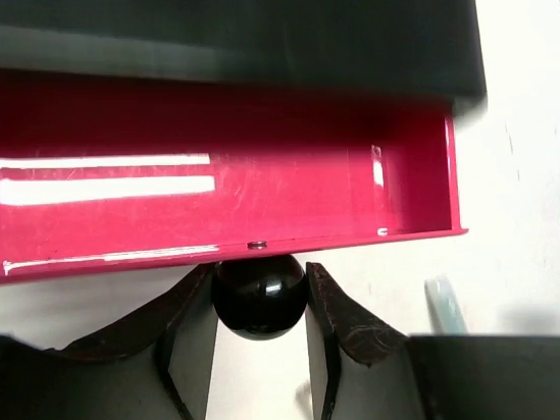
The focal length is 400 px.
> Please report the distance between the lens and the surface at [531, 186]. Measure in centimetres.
48.5
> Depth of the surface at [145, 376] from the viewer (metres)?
0.065
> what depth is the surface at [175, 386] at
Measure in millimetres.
82
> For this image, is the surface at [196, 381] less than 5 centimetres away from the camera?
no
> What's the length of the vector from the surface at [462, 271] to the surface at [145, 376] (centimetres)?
40.3
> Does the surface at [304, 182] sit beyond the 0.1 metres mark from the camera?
yes
